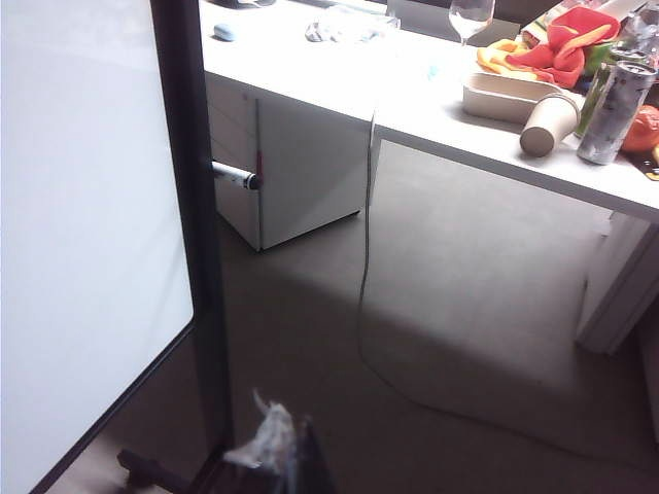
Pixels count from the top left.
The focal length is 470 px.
Is the whiteboard at (82, 227) positioned to the left or right of the gripper in this frame? -> left
How much further along its pointing direction must the tool tip go to reach the level of the whiteboard at (82, 227)? -> approximately 24.6 centimeters
Would a move to the left bring the gripper in line with the marker pen at (236, 178)? (yes/no) -> yes
how far ahead along the gripper direction is the marker pen at (236, 178) -> approximately 37.0 centimeters
